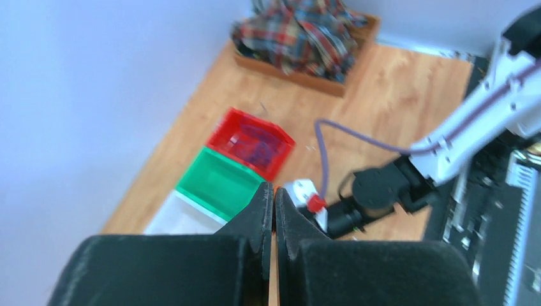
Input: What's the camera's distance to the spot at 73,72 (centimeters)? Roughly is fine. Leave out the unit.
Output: 53
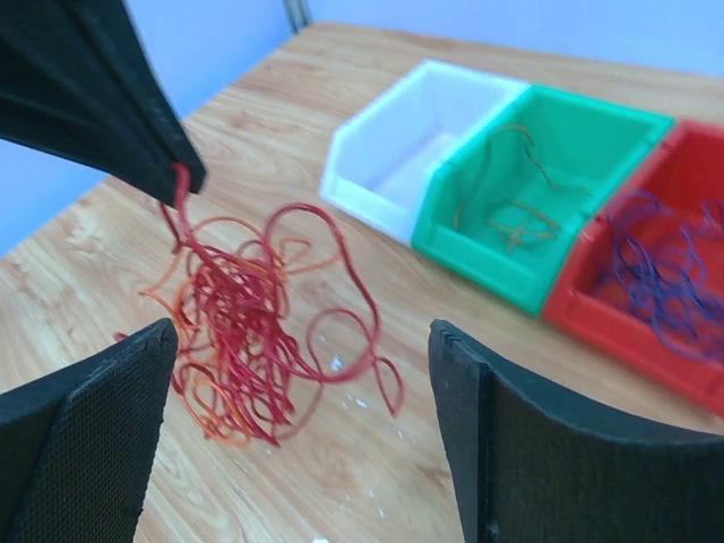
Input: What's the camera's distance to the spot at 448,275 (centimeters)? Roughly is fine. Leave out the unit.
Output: 43
